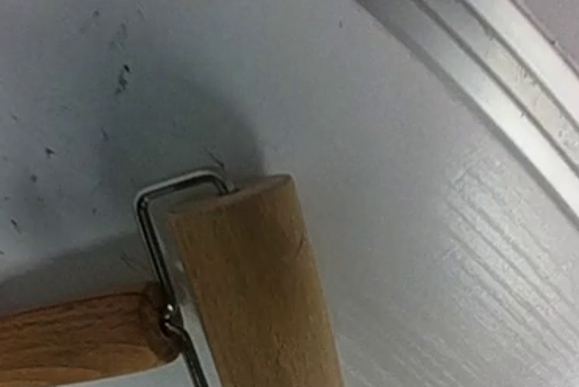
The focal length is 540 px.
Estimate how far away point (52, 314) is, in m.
0.143
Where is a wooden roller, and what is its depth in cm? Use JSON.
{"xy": [246, 251], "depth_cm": 11.2}
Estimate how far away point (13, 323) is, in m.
0.148
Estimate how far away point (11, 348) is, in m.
0.145
